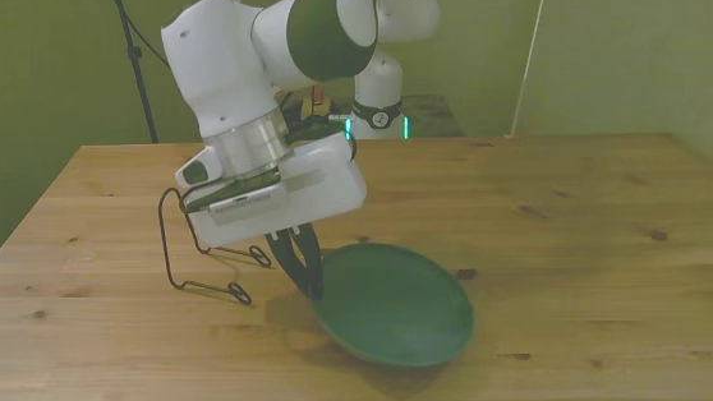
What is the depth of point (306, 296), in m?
0.56
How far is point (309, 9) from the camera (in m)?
0.45
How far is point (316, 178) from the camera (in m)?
0.50
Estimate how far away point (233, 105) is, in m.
0.47
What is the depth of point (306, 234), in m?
0.53
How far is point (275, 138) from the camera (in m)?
0.49
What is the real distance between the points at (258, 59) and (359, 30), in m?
0.10
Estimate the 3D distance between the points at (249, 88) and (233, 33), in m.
0.05
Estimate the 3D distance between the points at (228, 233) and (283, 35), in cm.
22.2
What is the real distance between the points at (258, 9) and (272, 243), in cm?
25.4
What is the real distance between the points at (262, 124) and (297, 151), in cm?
4.5
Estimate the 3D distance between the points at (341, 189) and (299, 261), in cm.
10.5
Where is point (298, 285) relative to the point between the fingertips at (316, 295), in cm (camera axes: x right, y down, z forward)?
-2.1, -1.4, -1.2
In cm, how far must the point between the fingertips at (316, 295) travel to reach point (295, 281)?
3.3
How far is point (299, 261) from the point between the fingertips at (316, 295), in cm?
5.3
